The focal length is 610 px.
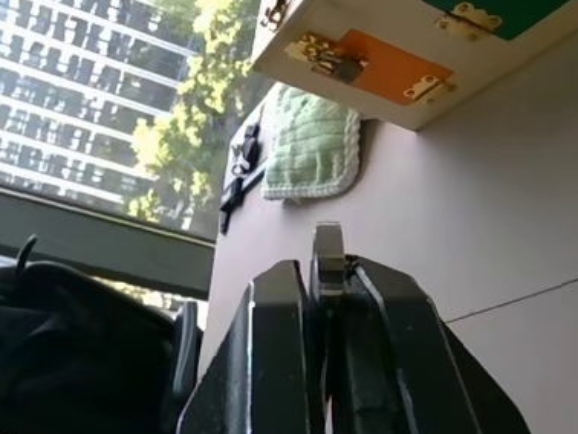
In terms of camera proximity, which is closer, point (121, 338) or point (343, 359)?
point (343, 359)

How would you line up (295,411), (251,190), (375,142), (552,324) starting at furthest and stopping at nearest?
1. (251,190)
2. (375,142)
3. (552,324)
4. (295,411)

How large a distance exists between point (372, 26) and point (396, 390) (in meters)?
0.286

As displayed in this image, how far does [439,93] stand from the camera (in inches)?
14.49

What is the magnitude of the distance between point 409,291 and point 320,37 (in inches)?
11.07

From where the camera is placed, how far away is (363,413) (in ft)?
0.211

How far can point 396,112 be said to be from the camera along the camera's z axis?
1.299 ft

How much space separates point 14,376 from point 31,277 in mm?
145

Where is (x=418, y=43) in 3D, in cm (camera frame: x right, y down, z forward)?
(6.8, -9.1, 32.9)

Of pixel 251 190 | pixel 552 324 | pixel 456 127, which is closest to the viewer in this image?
pixel 552 324

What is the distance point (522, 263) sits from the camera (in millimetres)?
300

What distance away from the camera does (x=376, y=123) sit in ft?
1.593

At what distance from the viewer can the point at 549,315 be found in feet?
0.906

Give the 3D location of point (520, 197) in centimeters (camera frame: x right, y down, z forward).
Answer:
(11.6, -0.9, 31.4)

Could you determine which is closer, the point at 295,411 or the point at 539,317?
the point at 295,411

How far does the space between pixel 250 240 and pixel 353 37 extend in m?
0.396

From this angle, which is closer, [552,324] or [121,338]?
[552,324]

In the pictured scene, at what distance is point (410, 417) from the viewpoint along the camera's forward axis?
63 mm

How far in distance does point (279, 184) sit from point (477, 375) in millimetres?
517

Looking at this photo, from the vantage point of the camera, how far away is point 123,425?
904 millimetres

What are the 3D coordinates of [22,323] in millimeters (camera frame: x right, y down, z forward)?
(-387, 155, 864)

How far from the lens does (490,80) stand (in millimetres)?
346

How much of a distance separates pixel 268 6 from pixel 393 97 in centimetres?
9.3
